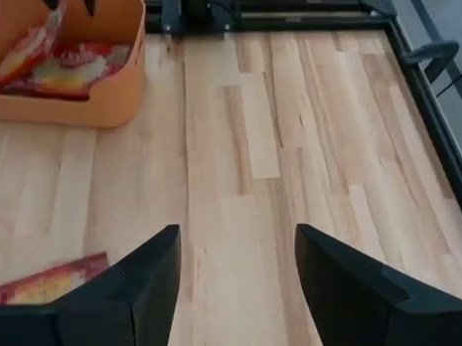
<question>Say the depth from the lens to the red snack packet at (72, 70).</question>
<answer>0.47 m</answer>
